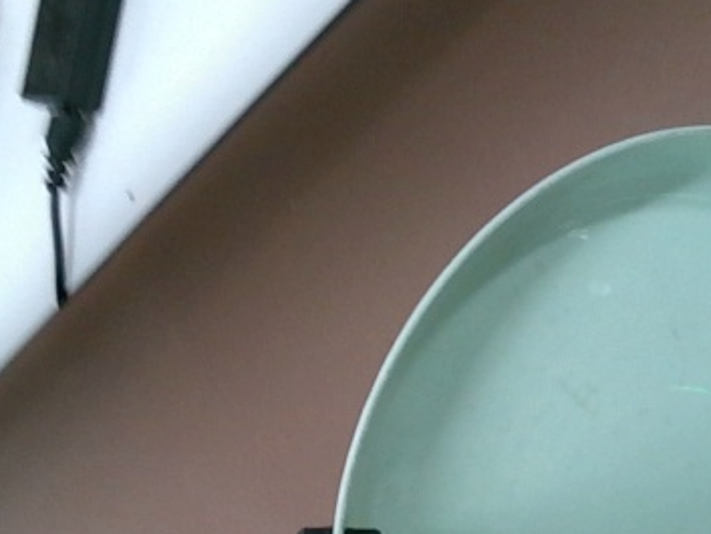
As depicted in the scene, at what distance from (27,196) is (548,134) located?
34.9 centimetres

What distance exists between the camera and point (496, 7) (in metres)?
0.351

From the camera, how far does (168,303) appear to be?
0.434 meters

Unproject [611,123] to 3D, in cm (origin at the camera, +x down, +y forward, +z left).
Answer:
(-5.9, 31.7, -10.5)

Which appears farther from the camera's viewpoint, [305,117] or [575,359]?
[305,117]

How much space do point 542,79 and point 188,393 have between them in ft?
0.790

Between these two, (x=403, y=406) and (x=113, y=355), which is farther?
(x=113, y=355)

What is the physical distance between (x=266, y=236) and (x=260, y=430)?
0.321 feet

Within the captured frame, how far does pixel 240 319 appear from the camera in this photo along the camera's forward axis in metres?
0.406

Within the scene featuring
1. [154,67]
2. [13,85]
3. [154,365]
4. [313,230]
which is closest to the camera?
[313,230]

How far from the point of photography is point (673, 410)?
17.7 centimetres

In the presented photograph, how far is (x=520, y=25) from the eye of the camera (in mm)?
344

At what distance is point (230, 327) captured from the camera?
40.9cm

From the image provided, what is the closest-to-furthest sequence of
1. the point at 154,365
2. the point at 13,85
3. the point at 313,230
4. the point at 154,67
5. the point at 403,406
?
the point at 403,406, the point at 313,230, the point at 154,365, the point at 154,67, the point at 13,85

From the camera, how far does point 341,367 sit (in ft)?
1.216

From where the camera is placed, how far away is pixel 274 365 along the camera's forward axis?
39.1cm

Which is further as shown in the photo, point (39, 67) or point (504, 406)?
point (39, 67)

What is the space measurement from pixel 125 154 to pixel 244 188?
0.102m

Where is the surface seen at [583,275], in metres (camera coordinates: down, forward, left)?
(0.002, 0.168, -0.050)

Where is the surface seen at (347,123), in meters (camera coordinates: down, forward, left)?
(-0.070, 0.386, 0.004)

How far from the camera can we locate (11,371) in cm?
49.8

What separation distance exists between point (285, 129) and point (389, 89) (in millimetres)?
63
